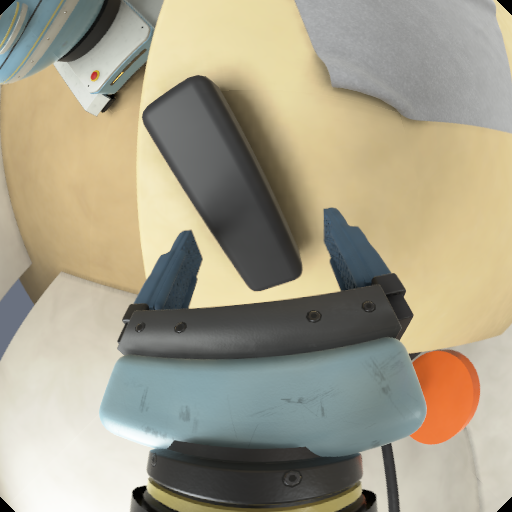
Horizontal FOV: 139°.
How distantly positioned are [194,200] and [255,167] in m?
0.052

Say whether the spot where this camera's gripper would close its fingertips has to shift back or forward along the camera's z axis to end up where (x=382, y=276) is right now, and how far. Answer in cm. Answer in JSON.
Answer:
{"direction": "back", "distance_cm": 7.6}

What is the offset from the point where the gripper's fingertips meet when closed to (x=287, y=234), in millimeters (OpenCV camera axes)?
(25, -3, 25)

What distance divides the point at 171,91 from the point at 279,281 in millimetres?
184

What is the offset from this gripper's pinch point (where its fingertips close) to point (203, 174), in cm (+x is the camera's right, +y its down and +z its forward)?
(-4.0, -4.3, -1.2)

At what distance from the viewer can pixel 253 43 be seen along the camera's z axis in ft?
0.374

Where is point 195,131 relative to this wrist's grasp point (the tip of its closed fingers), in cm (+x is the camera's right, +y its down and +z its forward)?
(-4.3, -6.9, -3.1)

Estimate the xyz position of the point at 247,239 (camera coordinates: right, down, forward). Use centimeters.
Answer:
(-0.7, -1.3, 17.2)

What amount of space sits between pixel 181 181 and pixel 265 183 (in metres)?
0.064

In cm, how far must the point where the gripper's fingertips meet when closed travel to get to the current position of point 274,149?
8.5

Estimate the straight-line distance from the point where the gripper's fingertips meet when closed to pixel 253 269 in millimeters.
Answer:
47

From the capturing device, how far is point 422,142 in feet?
0.499

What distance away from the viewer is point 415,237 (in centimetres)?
22.1

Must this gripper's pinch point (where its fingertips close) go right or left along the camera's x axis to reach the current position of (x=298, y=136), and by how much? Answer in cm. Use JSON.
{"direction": "right", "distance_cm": 3.6}

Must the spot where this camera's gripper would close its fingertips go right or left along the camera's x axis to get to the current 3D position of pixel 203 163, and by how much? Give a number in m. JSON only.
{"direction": "left", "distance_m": 0.039}

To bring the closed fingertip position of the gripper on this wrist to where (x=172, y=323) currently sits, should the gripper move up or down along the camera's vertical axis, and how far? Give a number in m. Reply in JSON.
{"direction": "down", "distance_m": 0.039}

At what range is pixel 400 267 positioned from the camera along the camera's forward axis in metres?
0.251

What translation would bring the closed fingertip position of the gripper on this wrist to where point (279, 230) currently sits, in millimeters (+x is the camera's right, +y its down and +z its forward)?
(17, -5, 17)

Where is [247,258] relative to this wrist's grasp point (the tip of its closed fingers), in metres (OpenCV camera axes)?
(-0.009, 0.018, 0.031)

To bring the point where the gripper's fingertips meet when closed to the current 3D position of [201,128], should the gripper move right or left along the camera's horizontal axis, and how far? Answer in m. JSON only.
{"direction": "left", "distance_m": 0.038}
